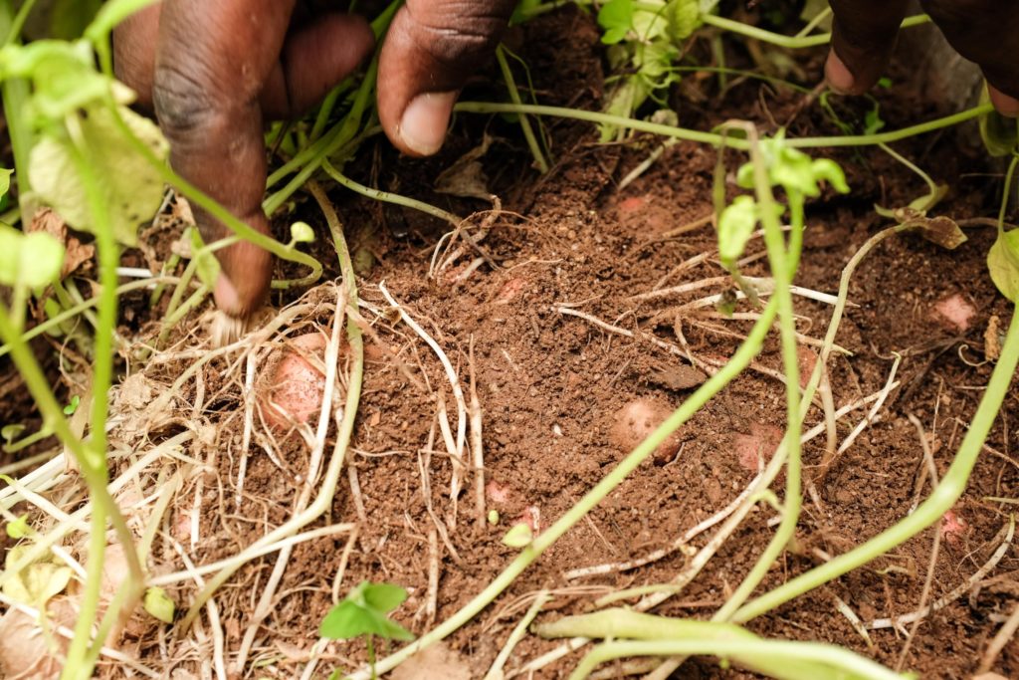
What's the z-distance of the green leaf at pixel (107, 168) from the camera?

About 21.6 centimetres.

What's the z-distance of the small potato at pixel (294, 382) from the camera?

About 26.7 centimetres.

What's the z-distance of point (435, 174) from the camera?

About 30.8 centimetres.

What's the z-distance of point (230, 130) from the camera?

About 26.2 centimetres.

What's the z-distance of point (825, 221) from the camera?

About 31.7 centimetres.

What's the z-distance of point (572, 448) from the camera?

About 26.1 centimetres.

